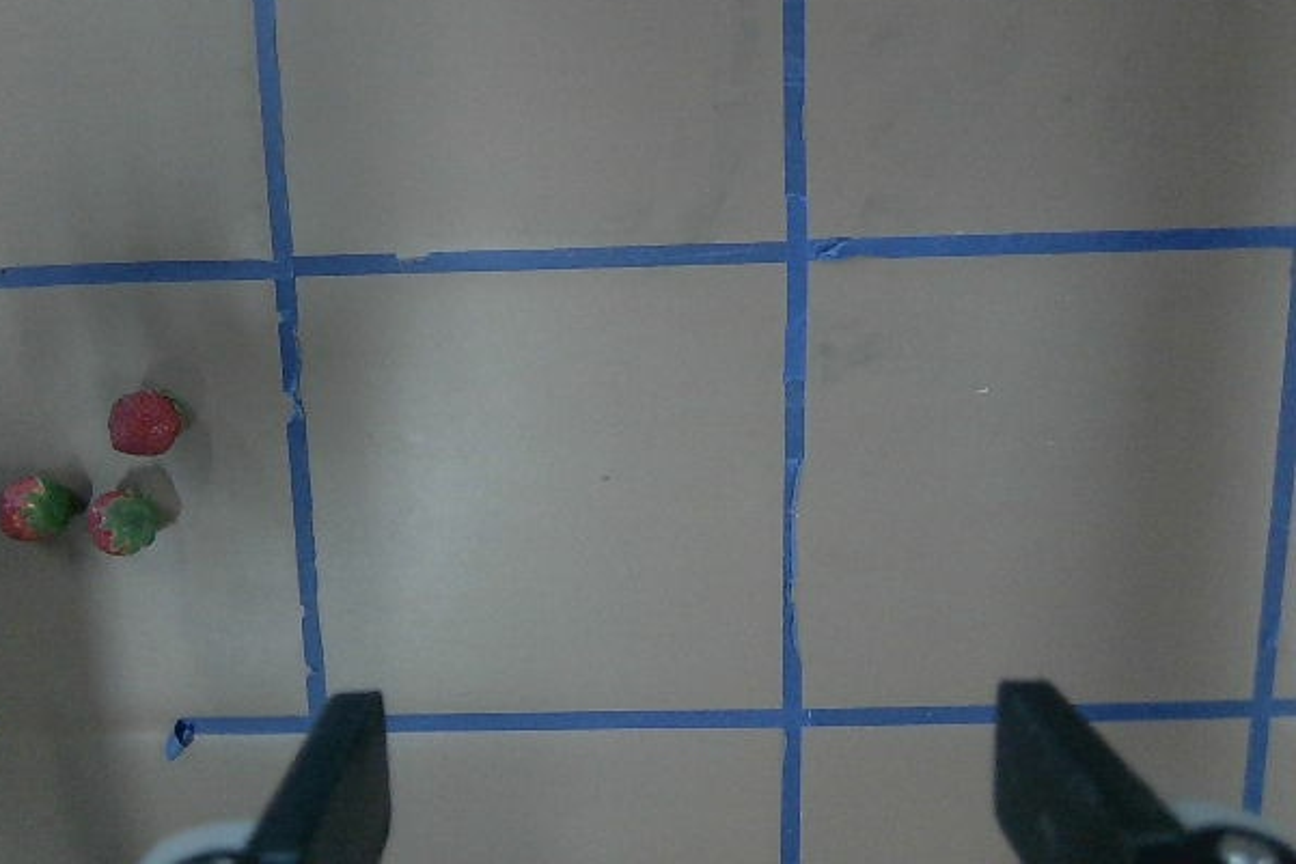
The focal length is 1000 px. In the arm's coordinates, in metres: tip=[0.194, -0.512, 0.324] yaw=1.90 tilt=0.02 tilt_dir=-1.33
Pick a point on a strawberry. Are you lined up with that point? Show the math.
Strawberry: at (37, 507)
Where the gripper would land: (654, 401)
Error right in the picture: about -0.293 m
Error up in the picture: about -0.042 m
Picture right, in the arm's axes = (cos(yaw), sin(yaw)) = (cos(1.90), sin(1.90)) = (-0.323, 0.946)
Picture up, in the arm's axes = (-sin(yaw), cos(yaw)) = (-0.946, -0.323)
Move = error right * picture right + error up * picture up = -0.293 * (-0.323, 0.946) + (-0.042) * (-0.946, -0.323) = (0.134, -0.264) m
Target = tip + move = (0.194, -0.512) + (0.134, -0.264) = (0.328, -0.776) m
Distance to move = sqrt(0.134^2 + (-0.264)^2) = 0.296 m
Lined up (within 0.02 m)? 0.296 >= 0.02, so no
